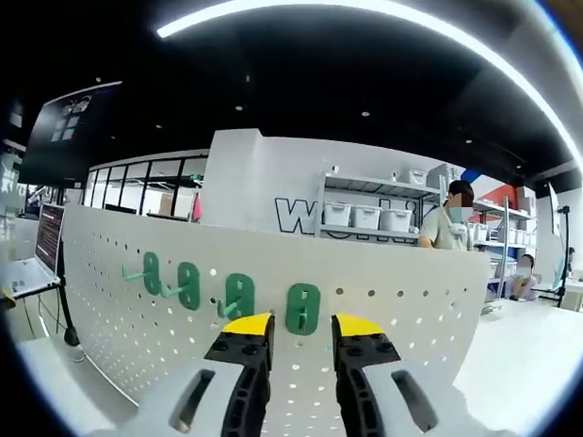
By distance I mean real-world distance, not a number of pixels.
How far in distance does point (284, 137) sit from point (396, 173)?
1728 mm

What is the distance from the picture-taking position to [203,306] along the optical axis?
0.152 metres

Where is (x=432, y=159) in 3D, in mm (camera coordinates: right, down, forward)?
(2221, -949, 2482)

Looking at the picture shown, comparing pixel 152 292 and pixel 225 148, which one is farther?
pixel 225 148

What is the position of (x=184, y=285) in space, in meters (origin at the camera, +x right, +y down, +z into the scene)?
(-0.098, 0.060, 0.155)

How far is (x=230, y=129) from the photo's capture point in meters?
2.752

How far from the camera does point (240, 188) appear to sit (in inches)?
101.89

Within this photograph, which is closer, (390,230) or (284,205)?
(390,230)

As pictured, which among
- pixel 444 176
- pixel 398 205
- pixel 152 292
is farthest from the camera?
pixel 398 205

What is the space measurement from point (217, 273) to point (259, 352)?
0.099 metres

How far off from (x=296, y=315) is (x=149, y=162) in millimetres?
5051

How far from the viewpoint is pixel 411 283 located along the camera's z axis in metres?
0.135

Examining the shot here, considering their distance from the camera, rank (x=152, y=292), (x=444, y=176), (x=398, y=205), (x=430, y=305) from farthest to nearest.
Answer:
1. (x=398, y=205)
2. (x=444, y=176)
3. (x=152, y=292)
4. (x=430, y=305)

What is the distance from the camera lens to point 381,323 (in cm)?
13.5

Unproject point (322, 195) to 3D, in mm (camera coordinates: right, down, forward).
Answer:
(316, -236, 2010)

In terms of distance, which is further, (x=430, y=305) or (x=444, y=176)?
(x=444, y=176)

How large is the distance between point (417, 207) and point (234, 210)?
2631 millimetres

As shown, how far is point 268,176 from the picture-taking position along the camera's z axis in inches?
108.88

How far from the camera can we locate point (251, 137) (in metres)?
2.680

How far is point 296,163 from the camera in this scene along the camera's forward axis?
2.743m

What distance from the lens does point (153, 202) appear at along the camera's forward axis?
3.591 metres

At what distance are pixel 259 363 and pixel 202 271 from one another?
4.48 inches

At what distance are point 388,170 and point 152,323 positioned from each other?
2953 millimetres
